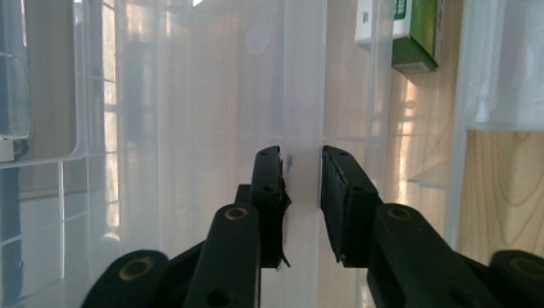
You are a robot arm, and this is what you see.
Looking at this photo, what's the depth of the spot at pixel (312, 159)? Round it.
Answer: 10 cm.
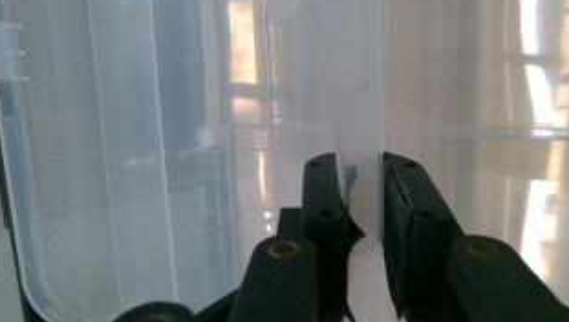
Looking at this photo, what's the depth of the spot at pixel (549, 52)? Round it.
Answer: 22 cm.
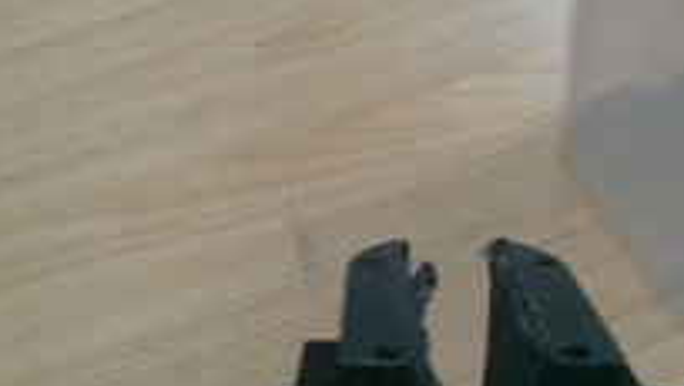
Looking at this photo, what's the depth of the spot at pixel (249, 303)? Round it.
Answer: 21 cm.
